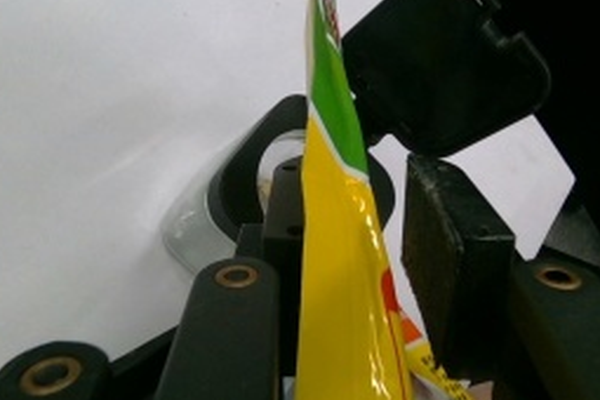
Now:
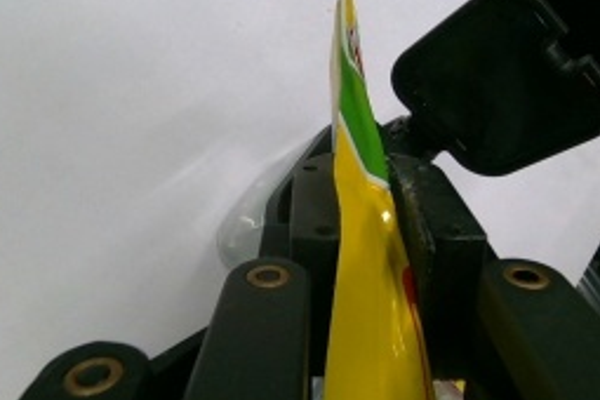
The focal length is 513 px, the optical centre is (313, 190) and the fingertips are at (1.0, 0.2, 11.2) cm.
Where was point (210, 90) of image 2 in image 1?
[155, 78]
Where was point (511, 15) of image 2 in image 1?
out of view
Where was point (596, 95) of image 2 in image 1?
[530, 72]
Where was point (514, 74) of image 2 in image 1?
[452, 52]
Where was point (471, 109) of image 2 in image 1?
[414, 89]
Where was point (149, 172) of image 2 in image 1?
[89, 160]
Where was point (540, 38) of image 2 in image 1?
[475, 15]
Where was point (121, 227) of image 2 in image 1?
[60, 216]
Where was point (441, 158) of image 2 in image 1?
[385, 142]
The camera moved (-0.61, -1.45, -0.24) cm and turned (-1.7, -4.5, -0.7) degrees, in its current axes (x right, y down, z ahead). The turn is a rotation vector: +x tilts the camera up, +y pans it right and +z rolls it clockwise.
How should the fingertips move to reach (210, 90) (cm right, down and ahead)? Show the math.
Match in image 1: (155, 78)
Lens distortion: small
Without the rotation = (155, 78) rotated by (1.7, 4.5, 0.7) degrees = (199, 63)
Disparity in y = 63 − 90 = -27 px
Pixels from centre = 63 − 190 = -127 px
Depth = (focal length × move down − pixels from centre × move ahead) / disparity = (513 × (-1.45) − (-127) × (-0.24)) / (-27) = (-743.85 − 30.48) / (-27) = -774.33 / (-27) = 28.7 cm
Right of the camera = (x − centre x) × depth / focal length = (210 − 313) × 28.7 / 513 = -5.8 cm
Down from the camera = (y − centre y) × depth / focal length = (90 − 190) × 28.7 / 513 = -5.6 cm
Offset = (right, down, depth) − fingertips = (-5.8, -5.6, 28.7) − (1.0, 0.2, 11.2) = (-6.8, -5.8, 17.5) cm
Between the fingers? no
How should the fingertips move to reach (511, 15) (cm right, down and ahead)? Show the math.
Match in image 1: out of view, so can't triangulate
Depth ≈ 18.4 cm
Right of the camera ≈ 7.2 cm
Down from the camera ≈ -6.4 cm
Offset = (right, down, depth) − fingertips = (7.2, -6.4, 18.4) − (1.0, 0.2, 11.2) = (6.2, -6.6, 7.2) cm
Between the fingers? no
